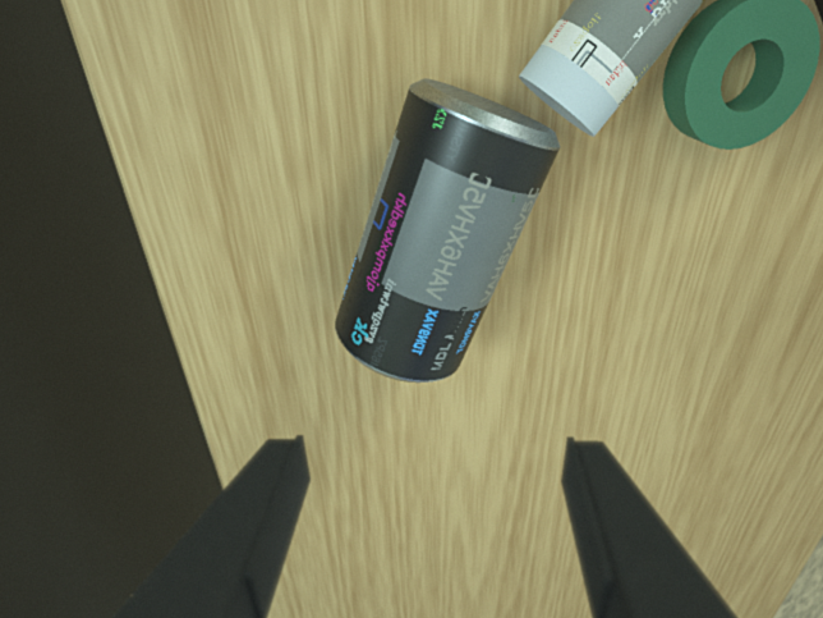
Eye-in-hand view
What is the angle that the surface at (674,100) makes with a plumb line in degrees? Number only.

0

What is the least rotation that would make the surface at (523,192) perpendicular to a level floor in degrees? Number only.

60

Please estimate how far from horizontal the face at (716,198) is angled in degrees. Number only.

0

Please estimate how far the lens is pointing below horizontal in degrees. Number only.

57

